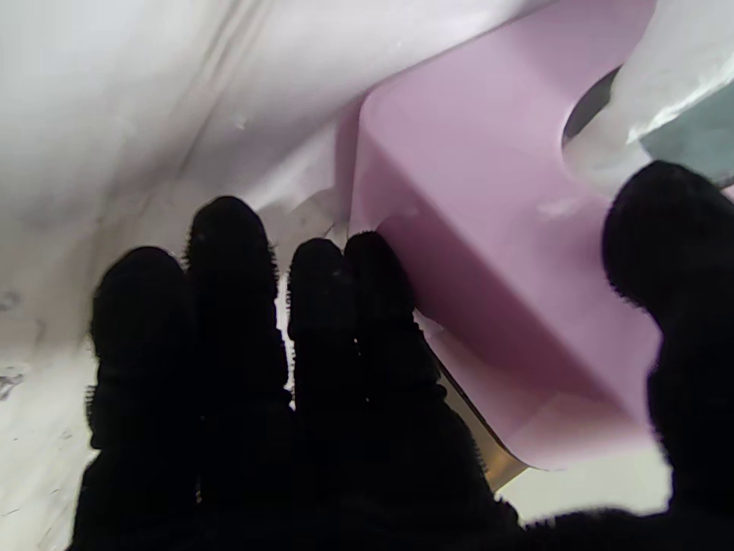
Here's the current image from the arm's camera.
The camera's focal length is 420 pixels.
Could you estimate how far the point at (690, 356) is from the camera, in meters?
0.068
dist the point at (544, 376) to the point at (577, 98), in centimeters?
8.0
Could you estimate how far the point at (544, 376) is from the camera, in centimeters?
10.7
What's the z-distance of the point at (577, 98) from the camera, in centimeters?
12.5
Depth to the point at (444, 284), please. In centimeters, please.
11.9
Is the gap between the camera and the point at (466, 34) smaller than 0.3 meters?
yes
